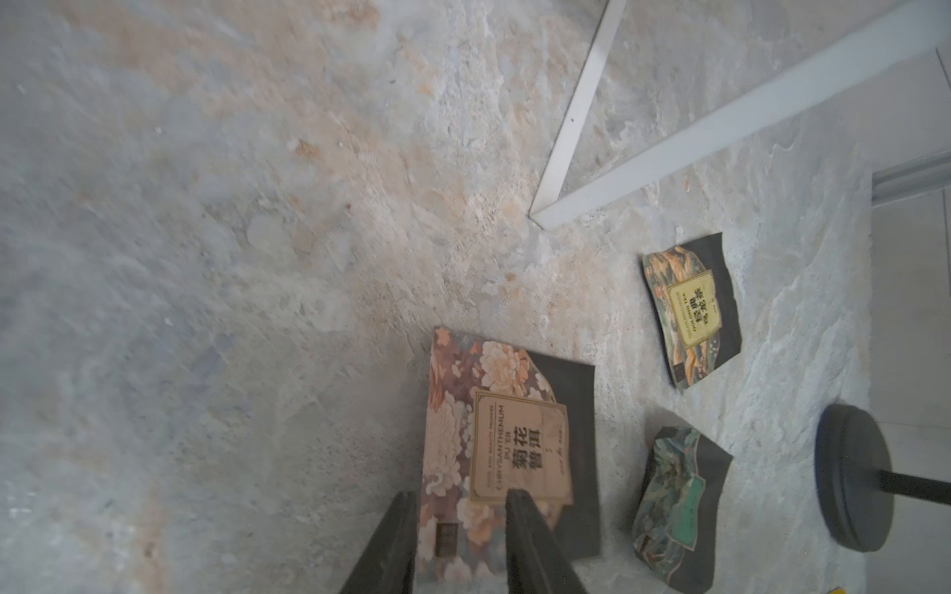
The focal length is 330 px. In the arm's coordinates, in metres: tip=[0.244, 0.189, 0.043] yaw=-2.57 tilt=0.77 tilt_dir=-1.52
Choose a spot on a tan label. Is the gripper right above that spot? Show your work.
Tan label: pixel (520, 452)
Going straight down, the gripper lands at: (435, 484)
Gap right in the picture ≈ 0.036 m
Gap up in the picture ≈ 0.008 m
Picture right, in the arm's axes = (cos(yaw), sin(yaw)) = (cos(-2.57), sin(-2.57)) = (-0.841, -0.541)
Picture up, in the arm's axes = (-sin(yaw), cos(yaw)) = (0.541, -0.841)
Move = gap right × picture right + gap up × picture up = 0.036 × (-0.841, -0.541) + 0.008 × (0.541, -0.841) = (-0.026, -0.026) m
Goal = tip + move = (0.244, 0.189) + (-0.026, -0.026) = (0.218, 0.163) m
Length of the move = √((-0.026)² + (-0.026)²) = 0.037 m
Lined up (within 0.02 m)? 0.037 ≥ 0.02, so no
